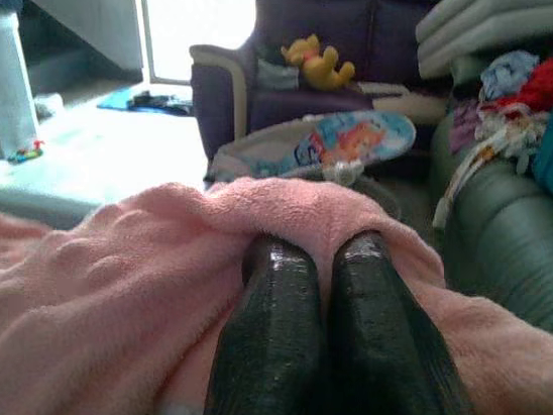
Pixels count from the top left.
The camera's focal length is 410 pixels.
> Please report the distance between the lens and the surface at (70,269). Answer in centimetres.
Looking through the camera, the surface at (70,269) is about 11.7 centimeters away.
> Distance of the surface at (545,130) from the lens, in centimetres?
The surface at (545,130) has a depth from the camera of 87.0 centimeters.
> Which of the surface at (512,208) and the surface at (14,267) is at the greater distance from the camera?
Between the surface at (512,208) and the surface at (14,267), the one lying at greater depth is the surface at (512,208).
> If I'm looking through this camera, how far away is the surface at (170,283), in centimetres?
The surface at (170,283) has a depth from the camera of 9.8 centimeters.
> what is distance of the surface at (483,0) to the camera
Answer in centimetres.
The estimated depth of the surface at (483,0) from the camera is 120.4 centimeters.
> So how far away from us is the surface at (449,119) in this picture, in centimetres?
In camera coordinates, the surface at (449,119) has a depth of 124.7 centimeters.
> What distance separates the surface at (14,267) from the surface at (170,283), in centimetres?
As the crow flies, the surface at (14,267) to the surface at (170,283) is 6.4 centimeters.
